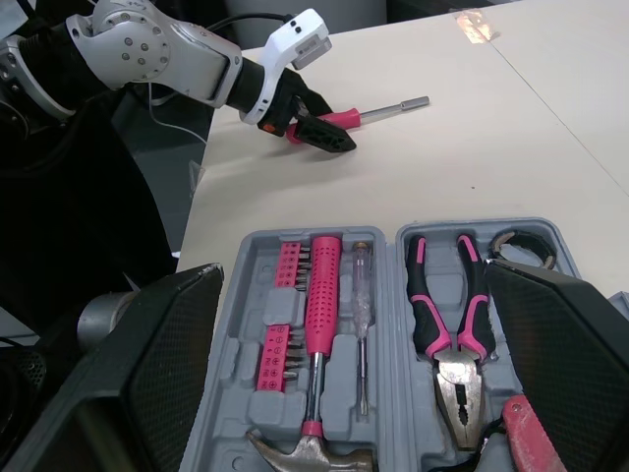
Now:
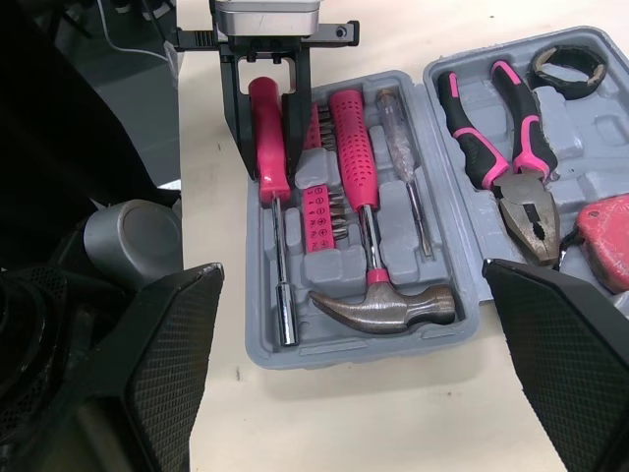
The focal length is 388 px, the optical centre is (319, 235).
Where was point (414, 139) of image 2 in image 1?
[374, 297]
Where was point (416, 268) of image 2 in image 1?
[348, 428]
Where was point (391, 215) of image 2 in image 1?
[337, 369]
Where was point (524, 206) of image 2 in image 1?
[455, 386]
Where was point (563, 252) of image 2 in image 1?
[486, 439]
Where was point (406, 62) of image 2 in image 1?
[388, 215]
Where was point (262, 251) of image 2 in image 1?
[218, 379]
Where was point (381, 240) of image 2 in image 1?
[323, 391]
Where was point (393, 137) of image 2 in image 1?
[357, 290]
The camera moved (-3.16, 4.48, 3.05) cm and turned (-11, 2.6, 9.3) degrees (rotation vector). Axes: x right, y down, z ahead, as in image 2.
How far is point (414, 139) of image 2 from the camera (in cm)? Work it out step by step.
In image 1: (374, 297)
Lens distortion: small
With the camera's turn undone = (374, 297) rotated by (11, -2.6, -9.3) degrees = (359, 214)
Parallax in y = 214 - 139 = 75 px
Pixels from centre = 214 - 235 = -21 px
Depth = (focal length * move down - pixels from centre * move ahead) / parallax = (388 * 4.48 - (-21) * 3.05) / 75 = (1738.24 - (-64.05)) / 75 = 1802.29 / 75 = 24.0 cm
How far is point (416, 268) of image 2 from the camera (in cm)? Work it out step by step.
In image 1: (348, 428)
Lens distortion: small
With the camera's turn undone = (348, 428) rotated by (11, -2.6, -9.3) degrees = (352, 337)
Parallax in y = 337 - 268 = 69 px
Pixels from centre = 337 - 235 = 102 px
Depth = (focal length * move down - pixels from centre * move ahead) / parallax = (388 * 4.48 - 102 * 3.05) / 69 = (1738.24 - 311.1) / 69 = 1427.14 / 69 = 20.7 cm
